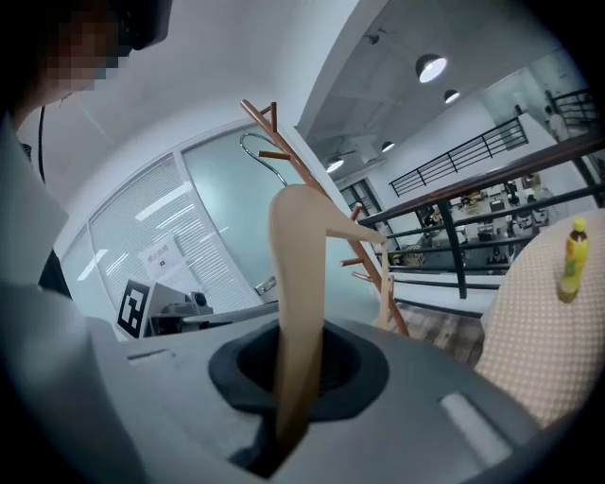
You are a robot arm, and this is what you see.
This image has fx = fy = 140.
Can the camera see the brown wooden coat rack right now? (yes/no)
Yes
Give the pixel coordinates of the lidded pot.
Can't see any lidded pot
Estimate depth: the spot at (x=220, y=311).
0.882 m
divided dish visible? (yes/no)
No
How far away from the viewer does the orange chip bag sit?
Not in this picture
